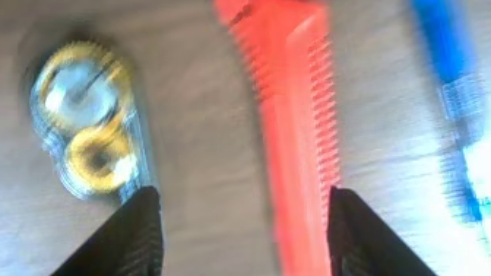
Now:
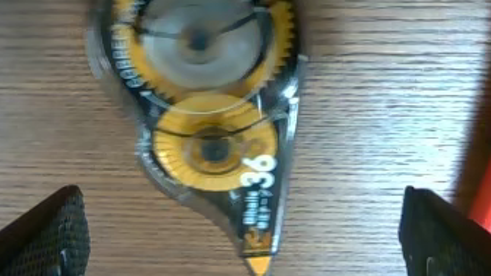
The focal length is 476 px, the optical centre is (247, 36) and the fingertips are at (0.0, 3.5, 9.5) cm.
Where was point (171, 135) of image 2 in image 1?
[75, 154]
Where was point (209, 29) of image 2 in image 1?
[84, 91]
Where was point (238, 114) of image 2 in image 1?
[106, 136]
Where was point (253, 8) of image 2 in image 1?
[104, 74]
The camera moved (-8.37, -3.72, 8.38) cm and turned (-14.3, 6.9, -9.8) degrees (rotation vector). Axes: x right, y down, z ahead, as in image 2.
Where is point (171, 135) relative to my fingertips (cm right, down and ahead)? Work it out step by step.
Match in image 1: (75, 154)
Lens distortion: small
Without the rotation = (75, 154) rotated by (14.3, -6.9, 9.8) degrees = (4, 0)
Parallax in x = 4 - 171 = -167 px
Pixels from centre = 4 - 247 = -243 px
Depth = (focal length * move right - pixels from centre * move ahead) / parallax = (476 * (-8.37) - (-243) * 8.38) / (-167) = (-3984.12 - (-2036.34)) / (-167) = -1947.78 / (-167) = 11.7 cm
Right of the camera = (x - centre x) * depth / focal length = (171 - 247) * 11.7 / 476 = -1.9 cm
Down from the camera = (y - centre y) * depth / focal length = (135 - 36) * 11.7 / 476 = 2.4 cm
From the fingertips = (right, down, depth) - fingertips = (-1.9, 2.4, 11.7) - (0.0, 3.5, 9.5) = (-1.9, -1.1, 2.2) cm
Would the fingertips close on that exact spot? no
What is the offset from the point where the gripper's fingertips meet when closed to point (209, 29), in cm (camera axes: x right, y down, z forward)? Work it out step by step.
Match in image 1: (84, 91)
Lens distortion: small
Without the rotation = (84, 91) rotated by (14.3, -6.9, 9.8) degrees = (18, -64)
Parallax in x = 18 - 209 = -191 px
Pixels from centre = 18 - 247 = -229 px
Depth = (focal length * move right - pixels from centre * move ahead) / parallax = (476 * (-8.37) - (-229) * 8.38) / (-191) = (-3984.12 - (-1919.02)) / (-191) = -2065.1 / (-191) = 10.8 cm
Right of the camera = (x - centre x) * depth / focal length = (209 - 247) * 10.8 / 476 = -0.9 cm
Down from the camera = (y - centre y) * depth / focal length = (29 - 36) * 10.8 / 476 = -0.2 cm
From the fingertips = (right, down, depth) - fingertips = (-0.9, -0.2, 10.8) - (0.0, 3.5, 9.5) = (-0.9, -3.7, 1.3) cm
Would the fingertips close on that exact spot? no
